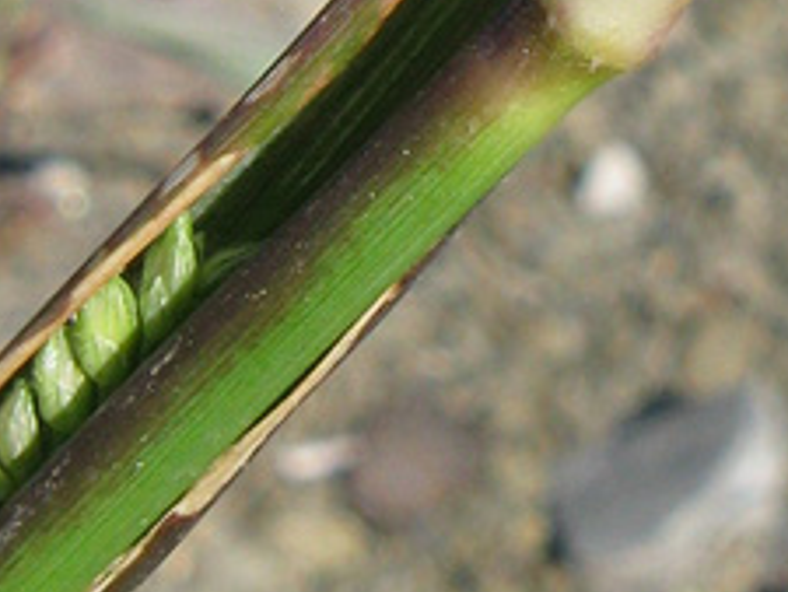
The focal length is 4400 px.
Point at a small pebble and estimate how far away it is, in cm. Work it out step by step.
Pixel: (670, 485)
Opposite edges: (558, 541), (786, 425)
Apparent size = √((786 - 558)² + (541 - 425)²) = 256 px
True size ≈ 2.2 cm
Distance = focal length × true size / apparent size = 4400 × 2.2 / 256 = 37.8 cm
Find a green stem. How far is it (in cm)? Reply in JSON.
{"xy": [8, 19], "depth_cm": 29.0}
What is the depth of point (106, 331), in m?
0.198
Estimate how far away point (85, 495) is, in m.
0.194
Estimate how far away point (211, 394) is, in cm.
19.3
